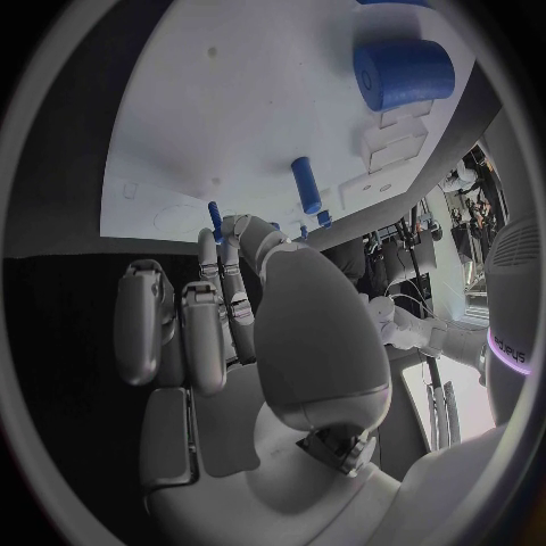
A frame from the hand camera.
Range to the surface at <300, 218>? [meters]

0.260 meters

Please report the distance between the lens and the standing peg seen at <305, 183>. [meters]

0.111 meters

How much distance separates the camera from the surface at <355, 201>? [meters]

0.246 meters

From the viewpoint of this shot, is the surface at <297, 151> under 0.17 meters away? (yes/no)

Yes

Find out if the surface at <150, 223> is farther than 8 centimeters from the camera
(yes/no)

Yes

